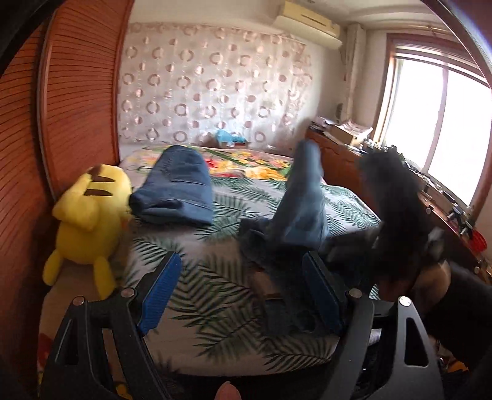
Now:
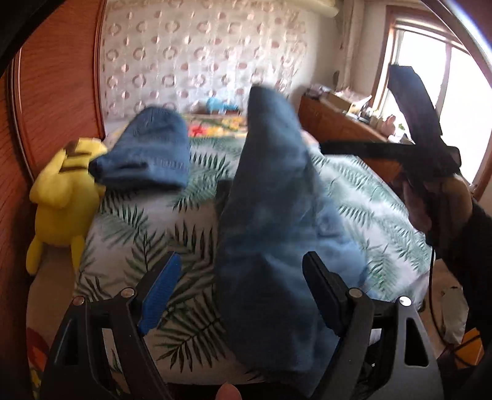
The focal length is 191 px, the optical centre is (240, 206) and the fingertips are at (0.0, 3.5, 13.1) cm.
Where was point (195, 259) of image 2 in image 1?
[224, 282]
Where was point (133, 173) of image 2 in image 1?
[169, 211]
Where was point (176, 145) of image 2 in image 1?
[202, 187]
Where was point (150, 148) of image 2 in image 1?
[181, 189]
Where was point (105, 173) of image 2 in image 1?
[144, 208]
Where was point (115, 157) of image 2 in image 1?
[152, 195]
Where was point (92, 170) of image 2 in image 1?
[132, 203]
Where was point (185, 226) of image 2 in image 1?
[214, 257]
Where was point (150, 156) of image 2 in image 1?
[182, 196]
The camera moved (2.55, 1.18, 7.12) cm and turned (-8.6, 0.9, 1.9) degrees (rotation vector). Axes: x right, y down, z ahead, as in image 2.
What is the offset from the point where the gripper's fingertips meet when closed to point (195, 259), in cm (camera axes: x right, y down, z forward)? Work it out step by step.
In image 1: (224, 282)
Lens distortion: small
Corrected for the turn = (224, 282) rotated by (8.6, -0.9, -1.9) degrees = (224, 251)
Parallax in x = 224 - 195 = 29 px
Pixels from centre = 224 - 240 = -16 px
Depth = (focal length · move right - pixels from centre · move ahead) / parallax = (191 · 2.55 - (-16) · 7.12) / 29 = (487.05 - (-113.92)) / 29 = 600.97 / 29 = 20.7 cm
Right of the camera ≈ -5.2 cm
Down from the camera ≈ 6.0 cm
Offset = (right, down, depth) - fingertips = (-5.2, 6.0, 20.7) - (0.0, 3.5, 13.1) = (-5.2, 2.5, 7.6) cm
Between the fingers? no
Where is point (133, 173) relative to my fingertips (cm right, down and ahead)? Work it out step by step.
In image 1: (169, 211)
Lens distortion: too large to triangulate
Estimated depth ≈ 23.5 cm
Right of the camera ≈ -15.0 cm
Down from the camera ≈ -4.7 cm
Offset = (right, down, depth) - fingertips = (-15.0, -4.7, 23.5) - (0.0, 3.5, 13.1) = (-15.0, -8.2, 10.4) cm
Between the fingers? no
